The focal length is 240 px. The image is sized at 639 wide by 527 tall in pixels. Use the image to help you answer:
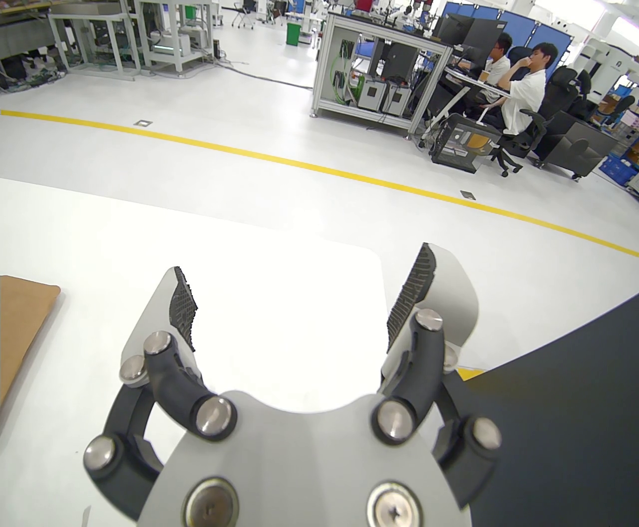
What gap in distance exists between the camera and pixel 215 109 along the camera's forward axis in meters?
2.431

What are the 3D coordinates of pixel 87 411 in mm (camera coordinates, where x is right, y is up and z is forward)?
(-227, -159, 238)

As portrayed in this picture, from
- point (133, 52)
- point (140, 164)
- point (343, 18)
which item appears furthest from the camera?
point (133, 52)

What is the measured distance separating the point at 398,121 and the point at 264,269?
2.860m

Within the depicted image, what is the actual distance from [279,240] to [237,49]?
18.871 ft

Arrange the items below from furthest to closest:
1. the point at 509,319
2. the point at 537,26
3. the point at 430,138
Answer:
the point at 537,26 → the point at 430,138 → the point at 509,319

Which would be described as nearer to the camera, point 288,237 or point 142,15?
point 288,237

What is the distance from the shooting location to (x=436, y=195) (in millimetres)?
1957

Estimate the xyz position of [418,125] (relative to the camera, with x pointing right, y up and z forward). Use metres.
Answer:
(1.307, 1.555, 2.701)

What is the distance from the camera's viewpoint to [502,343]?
1.153m

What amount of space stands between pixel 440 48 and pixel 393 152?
105.0 centimetres

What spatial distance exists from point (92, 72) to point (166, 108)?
5.056 ft

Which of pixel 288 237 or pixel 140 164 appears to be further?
pixel 140 164

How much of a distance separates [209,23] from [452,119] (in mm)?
3772

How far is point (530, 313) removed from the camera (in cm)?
130.0

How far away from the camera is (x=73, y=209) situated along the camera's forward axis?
1.372ft

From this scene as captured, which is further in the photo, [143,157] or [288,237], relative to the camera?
[143,157]

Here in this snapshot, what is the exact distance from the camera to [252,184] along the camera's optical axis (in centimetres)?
168.4

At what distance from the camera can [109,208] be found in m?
0.431

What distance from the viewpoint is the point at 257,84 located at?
3.180 meters

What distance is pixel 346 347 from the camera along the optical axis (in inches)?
12.75

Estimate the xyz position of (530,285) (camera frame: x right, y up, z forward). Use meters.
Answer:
(1.447, -0.170, 1.452)

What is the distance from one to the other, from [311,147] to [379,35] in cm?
127.2
